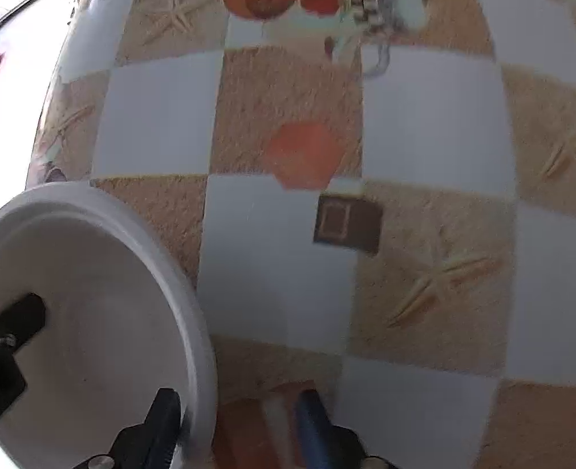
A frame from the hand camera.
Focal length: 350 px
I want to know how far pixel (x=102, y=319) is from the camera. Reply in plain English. Pixel (x=102, y=319) sits about 13.4 cm away.
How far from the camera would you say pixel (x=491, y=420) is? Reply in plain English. It's 10.6 cm away.
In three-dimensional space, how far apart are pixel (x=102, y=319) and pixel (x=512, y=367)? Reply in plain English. Around 17.1 cm.
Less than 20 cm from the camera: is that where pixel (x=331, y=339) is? Yep.
